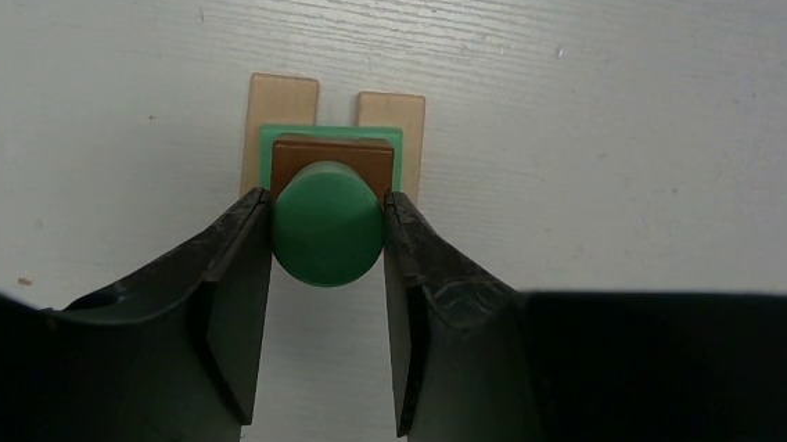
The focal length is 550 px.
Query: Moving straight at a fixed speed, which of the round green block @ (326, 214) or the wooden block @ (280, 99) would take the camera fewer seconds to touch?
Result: the round green block
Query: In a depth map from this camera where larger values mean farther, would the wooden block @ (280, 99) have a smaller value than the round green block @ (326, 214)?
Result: no
